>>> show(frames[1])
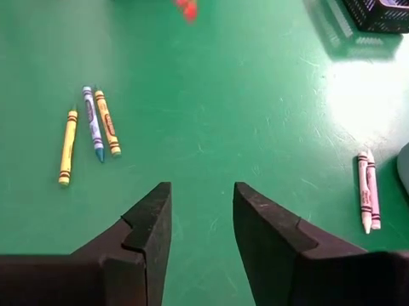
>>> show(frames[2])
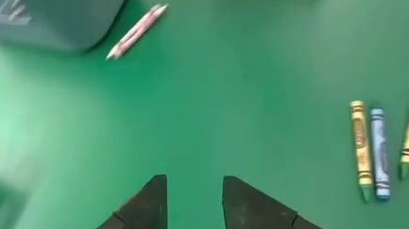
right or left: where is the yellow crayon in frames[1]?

left

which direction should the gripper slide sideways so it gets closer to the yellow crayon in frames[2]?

right

